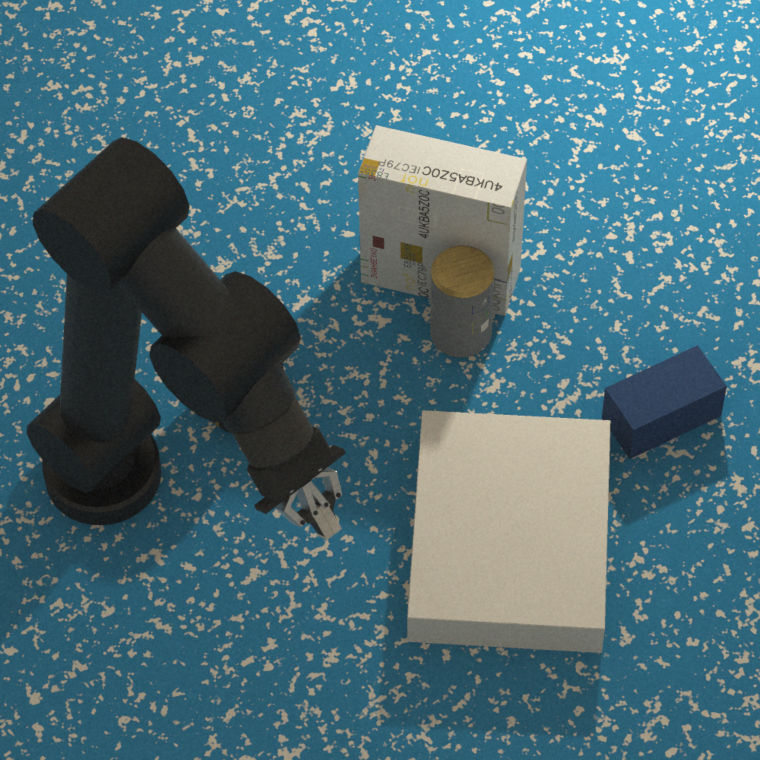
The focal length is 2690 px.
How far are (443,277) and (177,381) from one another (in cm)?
47.6

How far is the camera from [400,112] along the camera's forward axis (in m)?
3.05

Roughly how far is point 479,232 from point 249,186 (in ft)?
1.09

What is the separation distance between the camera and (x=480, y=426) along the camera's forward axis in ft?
9.08

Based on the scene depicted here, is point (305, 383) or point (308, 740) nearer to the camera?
point (308, 740)

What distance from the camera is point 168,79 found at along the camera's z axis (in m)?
3.08

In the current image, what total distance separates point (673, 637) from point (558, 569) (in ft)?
0.45

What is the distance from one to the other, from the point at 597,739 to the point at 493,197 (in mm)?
558

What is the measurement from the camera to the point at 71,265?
2325 mm

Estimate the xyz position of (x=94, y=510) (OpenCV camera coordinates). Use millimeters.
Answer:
(-291, 133, 2742)

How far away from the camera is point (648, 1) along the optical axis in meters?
3.14

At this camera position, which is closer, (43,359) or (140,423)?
(140,423)

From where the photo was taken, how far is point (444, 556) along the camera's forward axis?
2.69m

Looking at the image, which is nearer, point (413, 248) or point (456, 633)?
point (456, 633)

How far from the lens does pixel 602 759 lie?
2624 millimetres

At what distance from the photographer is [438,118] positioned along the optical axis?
10.006ft

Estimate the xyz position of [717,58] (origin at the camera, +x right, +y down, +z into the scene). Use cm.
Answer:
(38.8, -37.0, 309.2)
